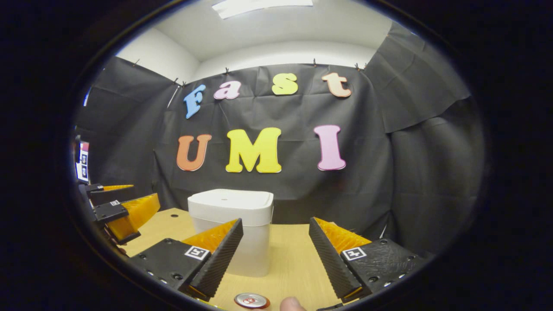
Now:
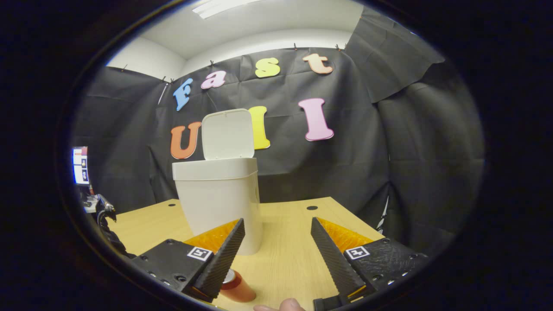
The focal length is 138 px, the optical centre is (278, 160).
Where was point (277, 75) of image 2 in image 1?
[294, 94]
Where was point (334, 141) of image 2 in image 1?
[345, 170]
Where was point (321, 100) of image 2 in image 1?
[337, 128]
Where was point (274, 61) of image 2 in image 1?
[293, 78]
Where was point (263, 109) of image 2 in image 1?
[278, 131]
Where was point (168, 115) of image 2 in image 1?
[177, 121]
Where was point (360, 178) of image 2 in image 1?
[364, 207]
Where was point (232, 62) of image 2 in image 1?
[248, 73]
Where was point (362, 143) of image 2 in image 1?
[371, 173]
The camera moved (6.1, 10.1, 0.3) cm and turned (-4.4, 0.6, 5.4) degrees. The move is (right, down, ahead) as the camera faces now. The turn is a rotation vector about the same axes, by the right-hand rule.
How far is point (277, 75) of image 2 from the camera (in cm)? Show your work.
Match in image 1: (294, 94)
Lens distortion: too large to triangulate
Depth by eye: about 83.1 cm
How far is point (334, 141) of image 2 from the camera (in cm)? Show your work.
Match in image 1: (345, 170)
Lens distortion: too large to triangulate
Depth by eye: about 73.9 cm
